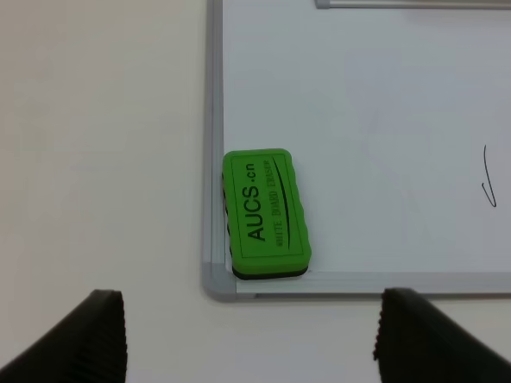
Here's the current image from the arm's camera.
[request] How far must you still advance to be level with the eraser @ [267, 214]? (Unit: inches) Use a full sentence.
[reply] The eraser @ [267, 214] lies ahead of the gripper tips, along the gripper axis, by 10.5 in.
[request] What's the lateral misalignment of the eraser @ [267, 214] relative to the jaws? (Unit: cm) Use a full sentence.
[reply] To line the gripper up with the eraser @ [267, 214], it needs to move 2.0 cm to the right.
